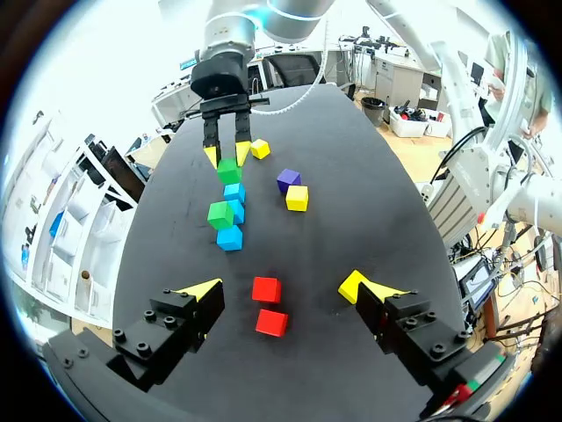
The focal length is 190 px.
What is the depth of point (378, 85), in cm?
154.3
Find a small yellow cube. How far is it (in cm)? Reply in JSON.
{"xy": [297, 193], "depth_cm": 29.2}
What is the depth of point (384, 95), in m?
1.514
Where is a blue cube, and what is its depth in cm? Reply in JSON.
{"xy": [229, 237], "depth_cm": 26.6}
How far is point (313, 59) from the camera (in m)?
0.838
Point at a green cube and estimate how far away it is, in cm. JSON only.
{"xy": [221, 214], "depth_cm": 25.3}
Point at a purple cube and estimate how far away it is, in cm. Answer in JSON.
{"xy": [290, 178], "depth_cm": 31.2}
